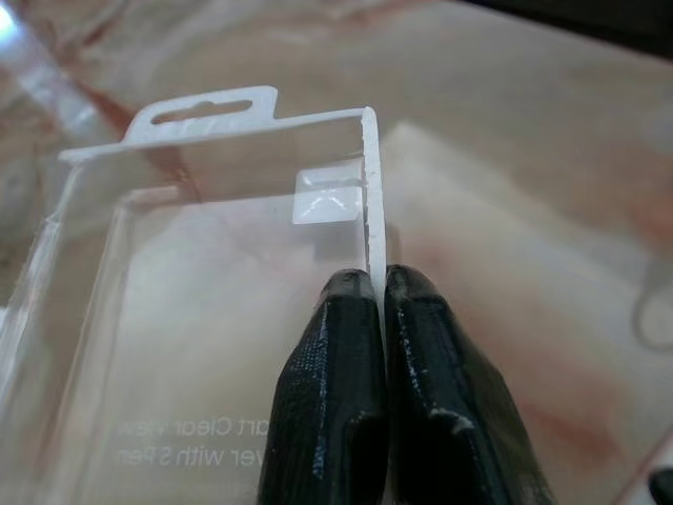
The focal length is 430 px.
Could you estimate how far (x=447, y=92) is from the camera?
0.147m

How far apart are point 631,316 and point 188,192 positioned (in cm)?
13.4

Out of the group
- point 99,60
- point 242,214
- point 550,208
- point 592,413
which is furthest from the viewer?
point 99,60

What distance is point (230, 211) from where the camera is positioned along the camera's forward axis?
14.1 cm

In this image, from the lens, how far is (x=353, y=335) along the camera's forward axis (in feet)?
0.222

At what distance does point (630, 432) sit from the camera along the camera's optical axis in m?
0.085

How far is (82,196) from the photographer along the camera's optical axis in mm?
146

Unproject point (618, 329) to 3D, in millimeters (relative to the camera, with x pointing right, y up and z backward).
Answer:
(63, -18, -95)

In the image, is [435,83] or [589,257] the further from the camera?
[435,83]

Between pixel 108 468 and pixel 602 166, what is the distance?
153mm

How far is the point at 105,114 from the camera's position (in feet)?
0.642

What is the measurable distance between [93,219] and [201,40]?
11.9 cm

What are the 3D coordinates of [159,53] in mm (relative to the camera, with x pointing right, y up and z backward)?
(-94, 102, -222)

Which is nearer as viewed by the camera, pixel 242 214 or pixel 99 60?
pixel 242 214

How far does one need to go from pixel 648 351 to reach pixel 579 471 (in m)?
0.030

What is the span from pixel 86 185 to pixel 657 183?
174mm

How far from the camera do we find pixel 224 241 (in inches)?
5.34

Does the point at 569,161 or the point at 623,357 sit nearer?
the point at 623,357

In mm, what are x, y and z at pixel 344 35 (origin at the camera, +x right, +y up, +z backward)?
(2, 92, -184)

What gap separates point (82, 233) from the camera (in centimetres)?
14.3

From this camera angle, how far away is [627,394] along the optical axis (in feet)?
0.290

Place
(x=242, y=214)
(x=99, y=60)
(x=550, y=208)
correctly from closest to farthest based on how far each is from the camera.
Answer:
(x=550, y=208), (x=242, y=214), (x=99, y=60)

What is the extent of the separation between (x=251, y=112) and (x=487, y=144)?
75 millimetres
